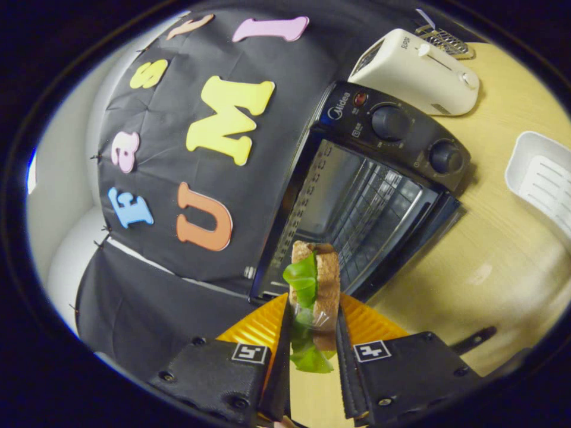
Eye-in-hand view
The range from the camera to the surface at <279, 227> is 8 in.
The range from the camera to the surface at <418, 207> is 7 in.
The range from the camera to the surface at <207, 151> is 26 in.
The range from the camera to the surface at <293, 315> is 4 in.
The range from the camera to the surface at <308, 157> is 6 in.
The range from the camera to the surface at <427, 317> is 6 in.
